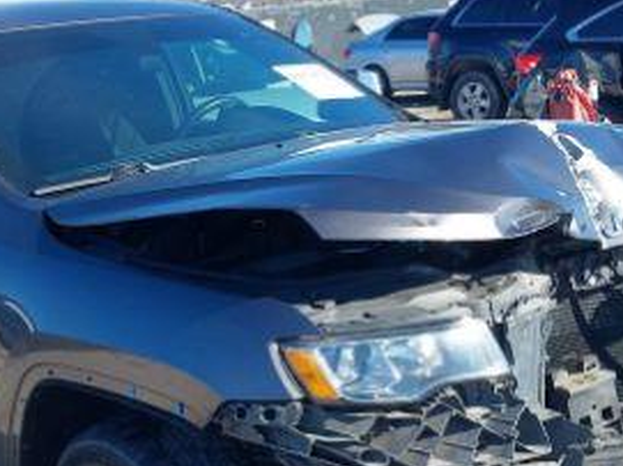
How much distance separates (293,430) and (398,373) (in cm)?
27

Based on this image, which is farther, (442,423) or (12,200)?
(12,200)

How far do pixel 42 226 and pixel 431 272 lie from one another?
1047 mm

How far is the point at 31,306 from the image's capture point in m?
3.17

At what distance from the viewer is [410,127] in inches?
155

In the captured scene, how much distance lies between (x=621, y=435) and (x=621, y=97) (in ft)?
25.3

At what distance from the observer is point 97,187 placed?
3.41m

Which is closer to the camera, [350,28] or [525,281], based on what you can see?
[525,281]

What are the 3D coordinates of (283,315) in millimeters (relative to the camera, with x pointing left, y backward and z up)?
(62, -2702, -184)

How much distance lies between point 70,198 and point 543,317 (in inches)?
50.9

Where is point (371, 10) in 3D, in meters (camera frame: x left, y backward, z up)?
(-1.37, -29.68, 5.28)

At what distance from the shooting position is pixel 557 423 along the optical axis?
2.86 meters

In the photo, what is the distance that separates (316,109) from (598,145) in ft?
3.85

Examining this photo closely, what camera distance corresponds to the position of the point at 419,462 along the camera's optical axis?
8.56 feet

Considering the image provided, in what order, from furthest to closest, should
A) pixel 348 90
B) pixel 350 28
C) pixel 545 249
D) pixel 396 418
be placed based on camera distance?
pixel 350 28
pixel 348 90
pixel 545 249
pixel 396 418

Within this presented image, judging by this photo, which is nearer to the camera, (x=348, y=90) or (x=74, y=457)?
(x=74, y=457)

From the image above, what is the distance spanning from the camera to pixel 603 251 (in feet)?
10.5

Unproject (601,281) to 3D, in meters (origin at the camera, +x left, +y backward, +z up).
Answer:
(-0.76, -3.31, -0.13)

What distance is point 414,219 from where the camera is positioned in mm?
2721

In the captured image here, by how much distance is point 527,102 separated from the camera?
10765mm

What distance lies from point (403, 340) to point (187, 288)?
21.0 inches

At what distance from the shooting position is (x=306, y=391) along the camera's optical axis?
2.62 metres

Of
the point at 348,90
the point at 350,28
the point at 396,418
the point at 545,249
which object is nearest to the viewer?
the point at 396,418
